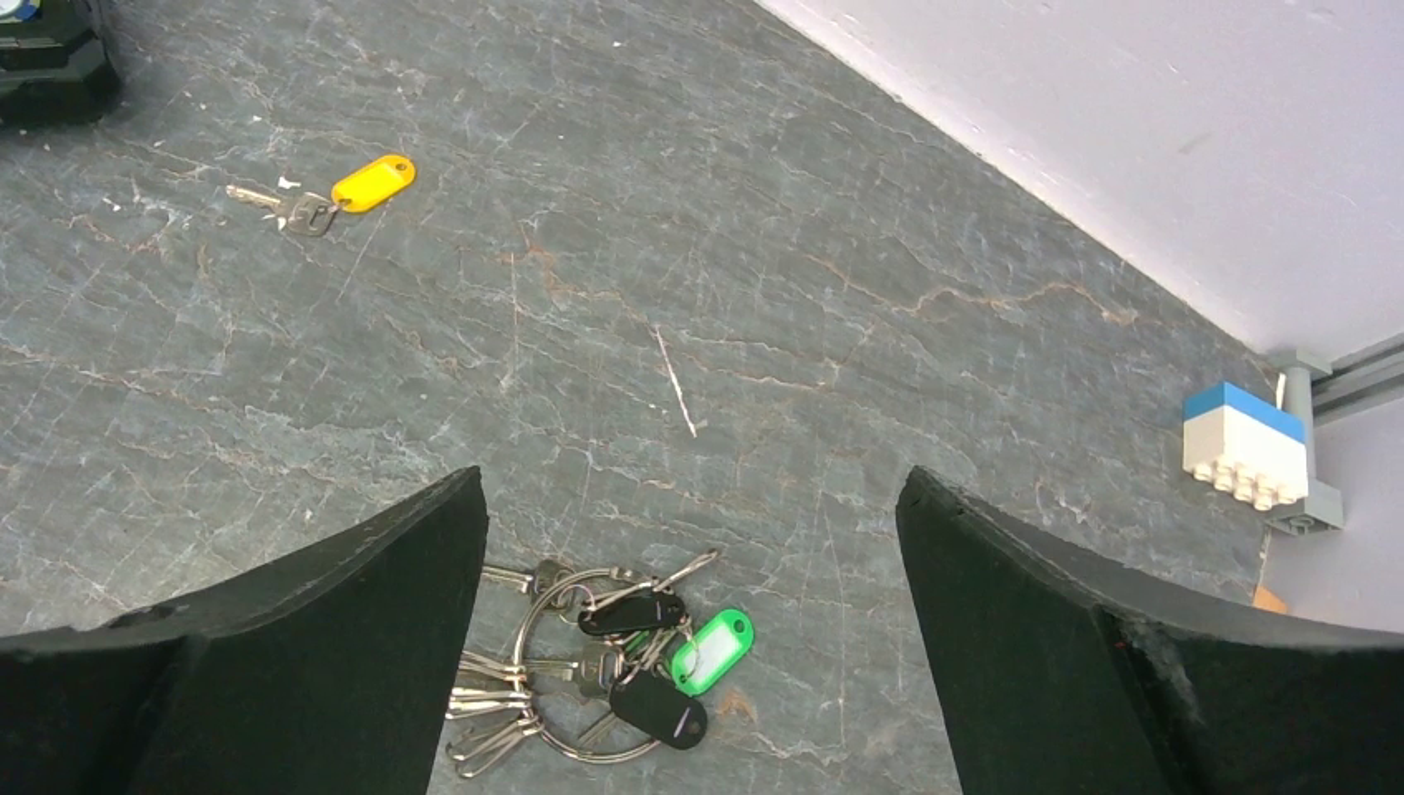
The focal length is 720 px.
If a level laser beam moves downward across the image from its top, which of the yellow tag at 388,174 or the green tag at 724,638 does it cross first?
A. the green tag
B. the yellow tag
=> B
If a scanner bar swept this photo starting at its right side, which would it pass over later, the yellow tag at 388,174 or the green tag at 724,638?
A. the yellow tag
B. the green tag
=> A
Which way, right or left, would the green tag at 724,638 travel in the picture if someone kicked it straight at the yellow tag at 388,174?
A. right
B. left
=> B
